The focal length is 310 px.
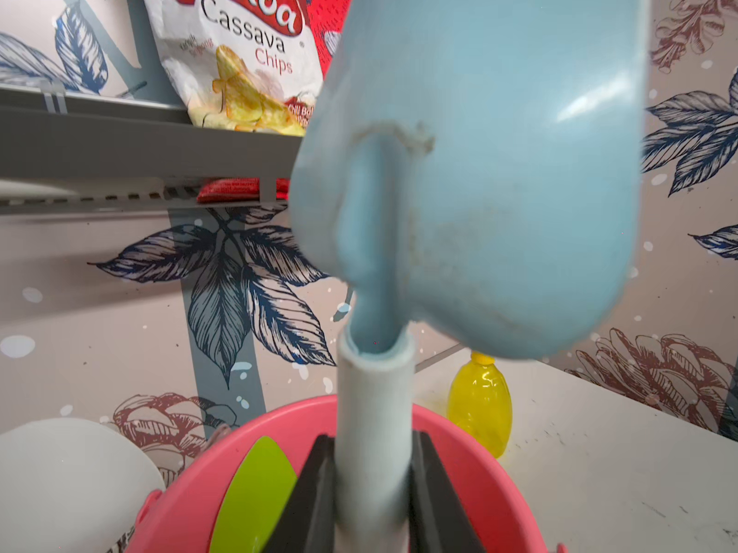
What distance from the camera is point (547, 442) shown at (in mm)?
454

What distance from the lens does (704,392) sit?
523 millimetres

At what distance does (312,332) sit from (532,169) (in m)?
0.527

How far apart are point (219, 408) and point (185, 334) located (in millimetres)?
117

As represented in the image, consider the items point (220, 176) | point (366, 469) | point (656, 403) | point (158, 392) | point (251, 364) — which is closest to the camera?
point (366, 469)

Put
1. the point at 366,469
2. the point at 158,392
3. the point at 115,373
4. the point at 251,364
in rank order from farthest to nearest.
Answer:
1. the point at 251,364
2. the point at 158,392
3. the point at 115,373
4. the point at 366,469

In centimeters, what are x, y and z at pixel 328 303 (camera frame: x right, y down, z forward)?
(-7.2, 4.5, 56.4)

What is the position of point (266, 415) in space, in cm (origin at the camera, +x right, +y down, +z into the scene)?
(-8.0, 10.2, 24.8)

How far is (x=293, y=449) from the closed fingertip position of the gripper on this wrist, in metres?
0.189

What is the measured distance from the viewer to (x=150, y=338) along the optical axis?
0.402 m

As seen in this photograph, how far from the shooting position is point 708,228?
1.591 feet

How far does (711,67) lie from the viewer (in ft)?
1.476

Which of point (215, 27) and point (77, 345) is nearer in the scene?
point (215, 27)

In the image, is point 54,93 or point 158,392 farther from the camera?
point 158,392

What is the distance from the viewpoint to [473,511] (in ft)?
0.686

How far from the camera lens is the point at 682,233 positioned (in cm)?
51.0

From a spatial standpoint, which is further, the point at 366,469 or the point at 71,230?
the point at 71,230

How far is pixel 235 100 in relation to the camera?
29.1 cm

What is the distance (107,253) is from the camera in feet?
1.189

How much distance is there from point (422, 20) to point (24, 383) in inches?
19.31

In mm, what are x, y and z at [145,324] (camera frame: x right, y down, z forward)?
(-279, 55, 397)

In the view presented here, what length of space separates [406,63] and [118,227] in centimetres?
42.8

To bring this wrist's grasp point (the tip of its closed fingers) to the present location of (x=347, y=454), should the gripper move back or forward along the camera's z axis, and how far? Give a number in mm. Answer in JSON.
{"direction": "back", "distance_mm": 23}

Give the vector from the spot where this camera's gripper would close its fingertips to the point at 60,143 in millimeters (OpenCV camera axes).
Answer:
(-194, -127, 99)

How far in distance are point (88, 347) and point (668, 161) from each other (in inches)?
34.43

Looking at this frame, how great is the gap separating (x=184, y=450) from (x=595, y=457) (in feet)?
1.865

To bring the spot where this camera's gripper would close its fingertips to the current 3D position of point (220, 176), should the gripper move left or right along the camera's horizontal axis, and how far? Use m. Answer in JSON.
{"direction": "left", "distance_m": 0.124}
